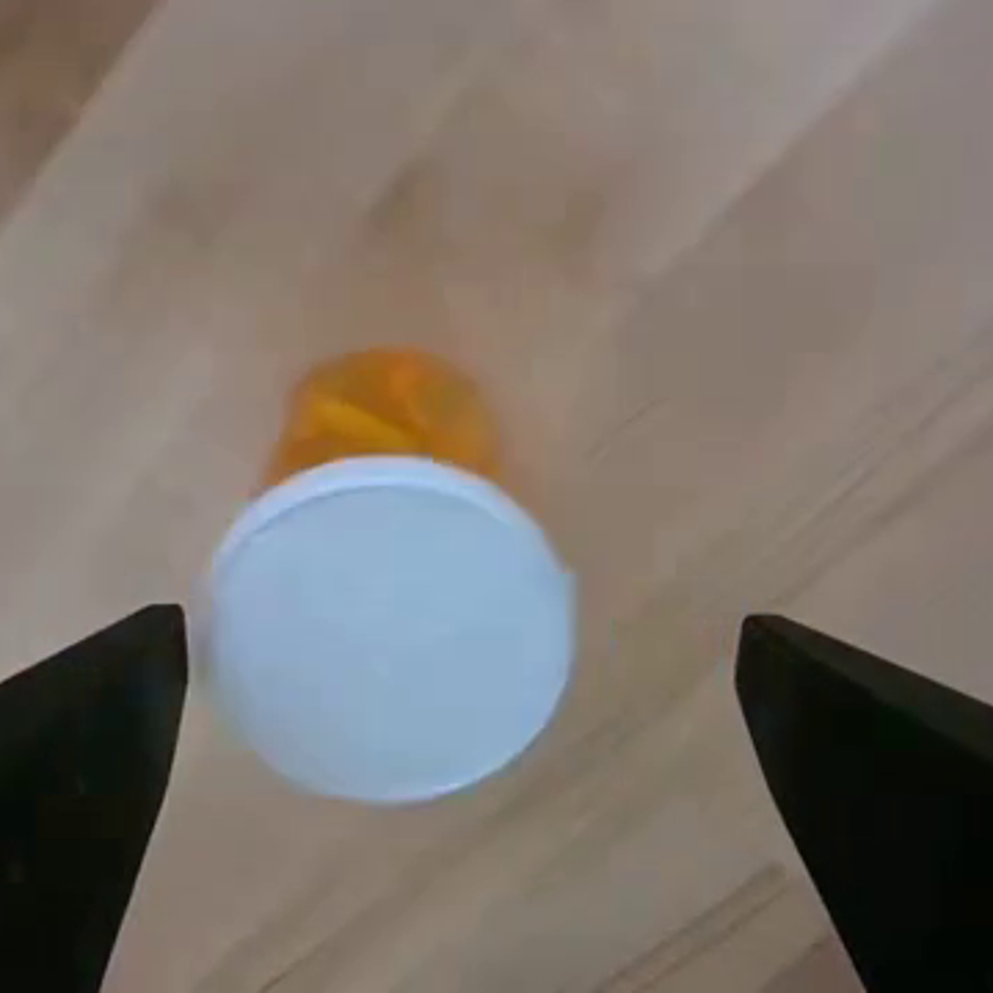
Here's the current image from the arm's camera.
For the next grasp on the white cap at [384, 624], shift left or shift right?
Confirmed: left.

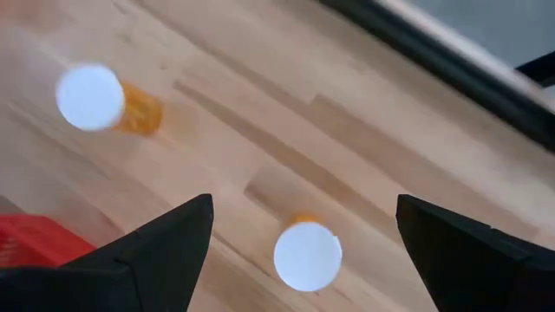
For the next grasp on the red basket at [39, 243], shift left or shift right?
Confirmed: left.

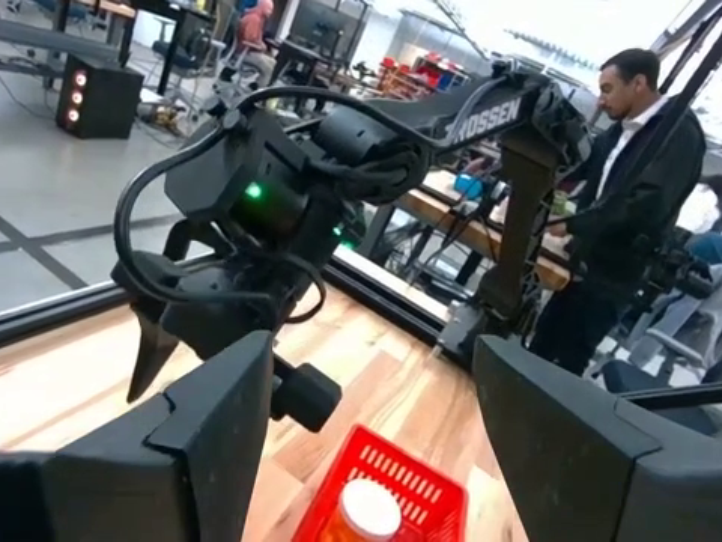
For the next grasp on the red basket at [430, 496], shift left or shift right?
Confirmed: right.

